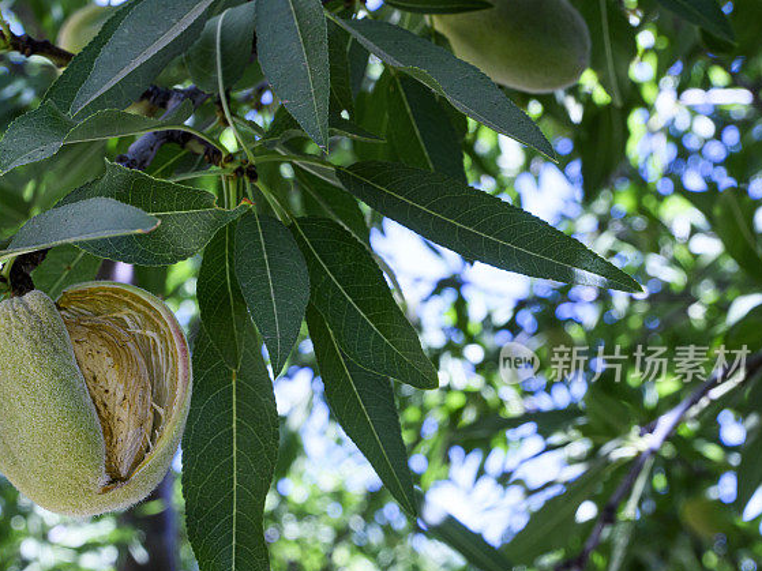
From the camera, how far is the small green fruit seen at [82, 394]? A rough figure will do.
It's roughly 246 millimeters from the lens.
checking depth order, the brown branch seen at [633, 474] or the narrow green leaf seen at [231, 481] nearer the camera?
Looks like the narrow green leaf.
